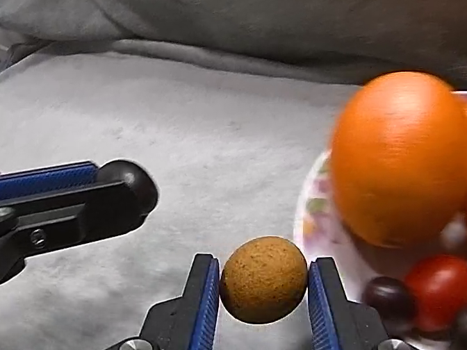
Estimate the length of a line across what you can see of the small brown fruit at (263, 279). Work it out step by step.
True size ≈ 2.6 cm
Endpoints: (263, 237), (263, 324)
Size in pixels = 324 - 237 = 87 px
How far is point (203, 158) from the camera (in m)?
0.28
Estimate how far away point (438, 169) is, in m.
0.15
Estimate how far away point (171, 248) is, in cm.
22.7
